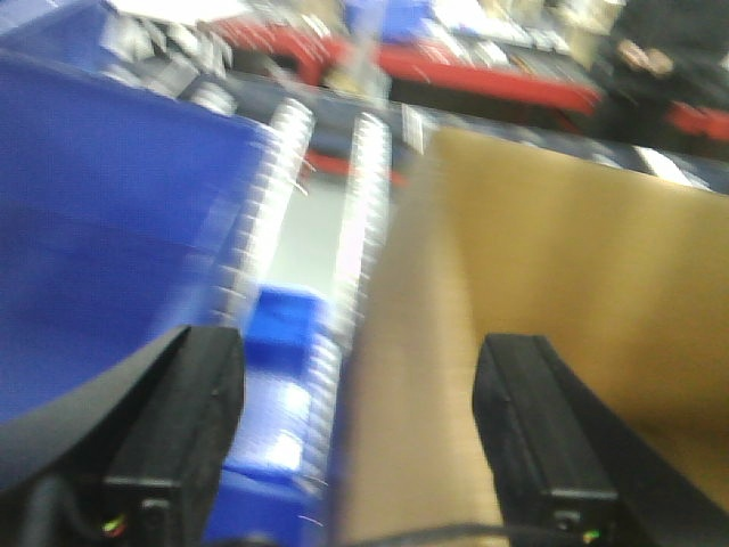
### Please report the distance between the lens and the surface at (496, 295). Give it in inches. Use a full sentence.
Seen from the camera, the surface at (496, 295) lies at a depth of 18.9 inches.

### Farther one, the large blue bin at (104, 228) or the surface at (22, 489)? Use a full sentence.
Of the large blue bin at (104, 228) and the surface at (22, 489), the camera is farther from the large blue bin at (104, 228).

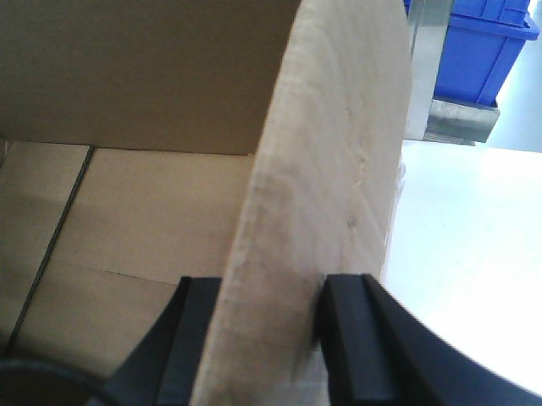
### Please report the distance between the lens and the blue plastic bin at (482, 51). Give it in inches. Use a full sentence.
Seen from the camera, the blue plastic bin at (482, 51) lies at a depth of 29.9 inches.

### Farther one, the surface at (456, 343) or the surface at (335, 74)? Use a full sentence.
Of the surface at (456, 343) and the surface at (335, 74), the camera is farther from the surface at (456, 343).

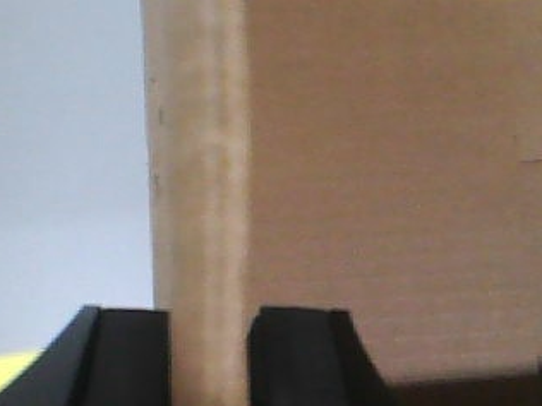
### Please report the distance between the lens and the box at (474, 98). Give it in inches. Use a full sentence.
Seen from the camera, the box at (474, 98) lies at a depth of 13.3 inches.

